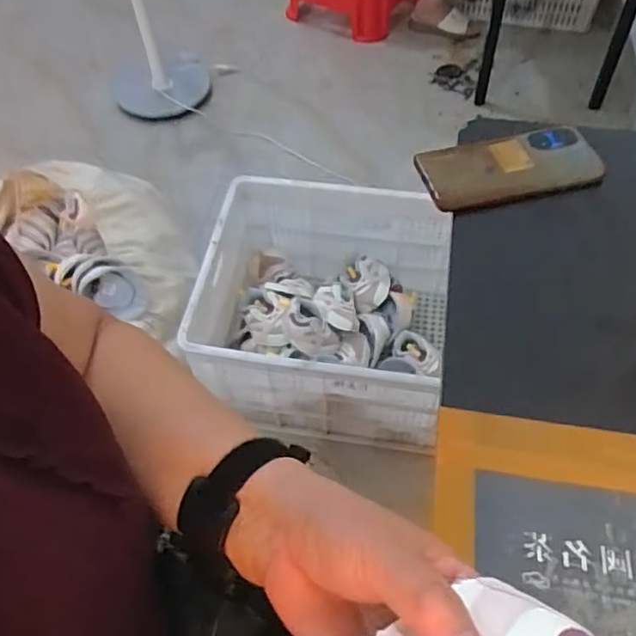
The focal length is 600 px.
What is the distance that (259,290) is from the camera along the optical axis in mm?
1237

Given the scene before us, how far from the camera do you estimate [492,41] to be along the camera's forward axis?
5.894ft

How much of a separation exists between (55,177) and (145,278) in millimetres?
377

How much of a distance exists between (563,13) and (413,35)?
0.498 m

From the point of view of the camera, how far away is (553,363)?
1.547 ft

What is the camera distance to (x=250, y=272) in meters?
1.292

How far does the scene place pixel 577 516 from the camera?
1.248 feet

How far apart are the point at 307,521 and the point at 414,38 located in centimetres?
208.0

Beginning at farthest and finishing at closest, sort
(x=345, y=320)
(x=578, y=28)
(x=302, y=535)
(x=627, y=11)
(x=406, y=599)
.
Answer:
(x=578, y=28) > (x=627, y=11) > (x=345, y=320) > (x=302, y=535) > (x=406, y=599)

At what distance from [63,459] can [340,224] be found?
1031 millimetres

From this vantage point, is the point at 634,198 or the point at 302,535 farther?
the point at 634,198

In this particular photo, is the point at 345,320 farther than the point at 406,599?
Yes

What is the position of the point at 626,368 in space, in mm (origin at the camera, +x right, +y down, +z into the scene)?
(236, 38, 458)

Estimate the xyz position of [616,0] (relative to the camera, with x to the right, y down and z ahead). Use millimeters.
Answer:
(958, -1019, 1901)

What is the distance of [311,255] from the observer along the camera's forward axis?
1348 mm

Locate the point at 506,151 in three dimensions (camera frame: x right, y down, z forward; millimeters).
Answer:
(181, -159, 572)

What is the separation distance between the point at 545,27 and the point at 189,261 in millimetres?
1583

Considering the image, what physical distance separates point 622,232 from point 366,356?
0.754 meters

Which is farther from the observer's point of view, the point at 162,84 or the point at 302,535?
the point at 162,84

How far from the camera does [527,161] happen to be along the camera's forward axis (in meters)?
0.566

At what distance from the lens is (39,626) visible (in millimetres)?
244

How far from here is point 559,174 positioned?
0.556 m

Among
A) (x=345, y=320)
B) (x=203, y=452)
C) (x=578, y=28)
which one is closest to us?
(x=203, y=452)
